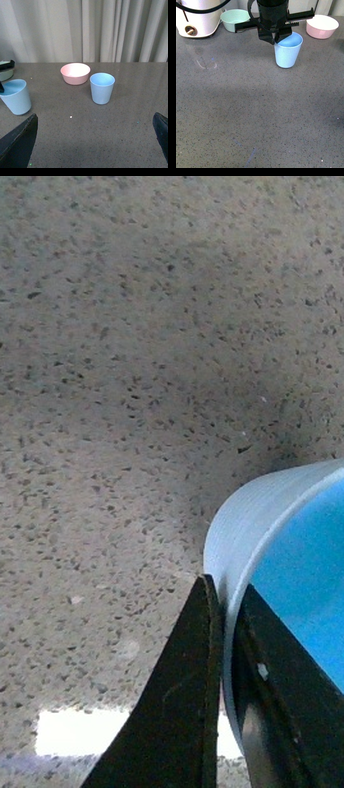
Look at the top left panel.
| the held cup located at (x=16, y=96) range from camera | 356 mm |
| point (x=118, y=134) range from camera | 360 mm |
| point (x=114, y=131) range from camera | 368 mm |
